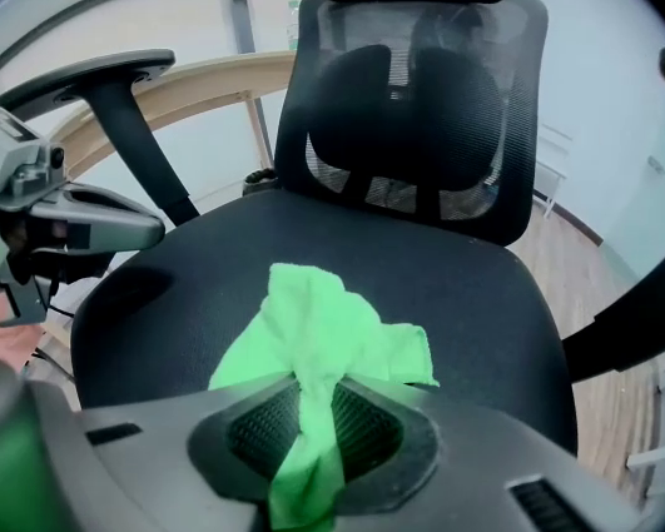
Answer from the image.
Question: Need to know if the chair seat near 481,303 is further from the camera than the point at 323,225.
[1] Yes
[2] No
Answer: 2

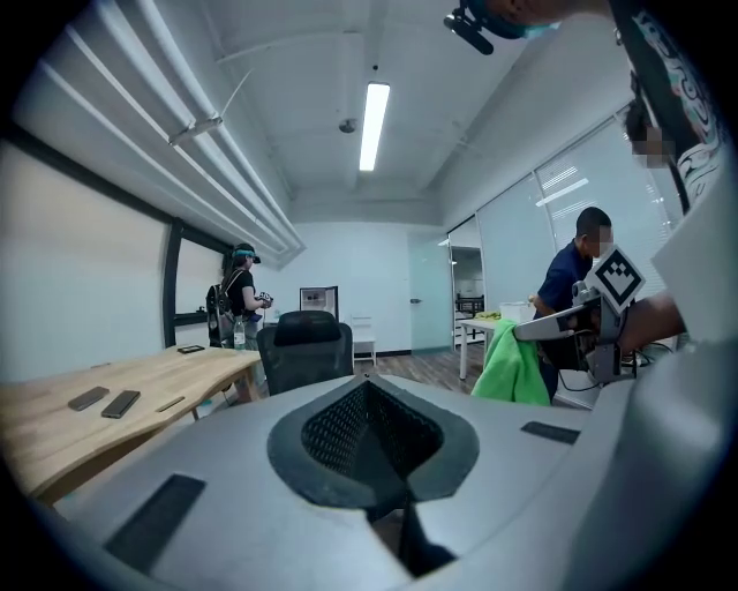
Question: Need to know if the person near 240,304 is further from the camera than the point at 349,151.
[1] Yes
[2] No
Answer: 2

